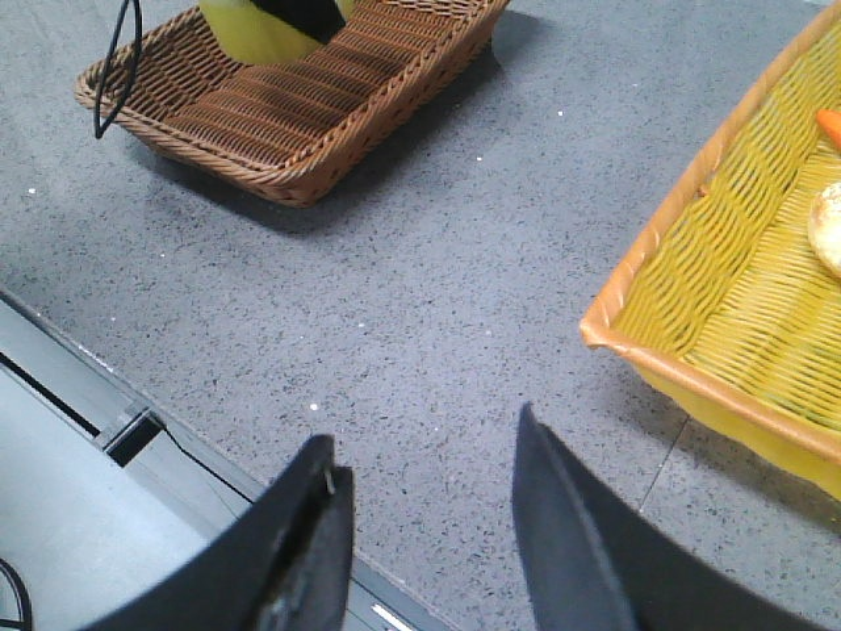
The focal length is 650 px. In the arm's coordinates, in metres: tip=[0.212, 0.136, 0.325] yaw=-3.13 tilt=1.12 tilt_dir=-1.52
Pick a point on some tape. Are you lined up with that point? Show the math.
Tape: at (256, 30)
Where the gripper would land if lowered straight down: below the picture
Offset right in the picture ≈ -0.123 m
Offset up in the picture ≈ 0.392 m
Picture right, in the arm's axes = (cos(yaw), sin(yaw)) = (cos(-3.13), sin(-3.13)) = (-1.000, -0.012)
Picture up, in the arm's axes = (-sin(yaw), cos(yaw)) = (0.012, -1.000)
Move = offset right · picture right + offset up · picture up = -0.123 · (-1.000, -0.012) + 0.392 · (0.012, -1.000) = (0.128, -0.391) m
Target = tip + move = (0.212, 0.136) + (0.128, -0.391) = (0.340, -0.255) m
Length of the move = √(0.128² + (-0.391)²) = 0.411 m
Lined up (within 0.02 m)? 0.411 ≥ 0.02, so no
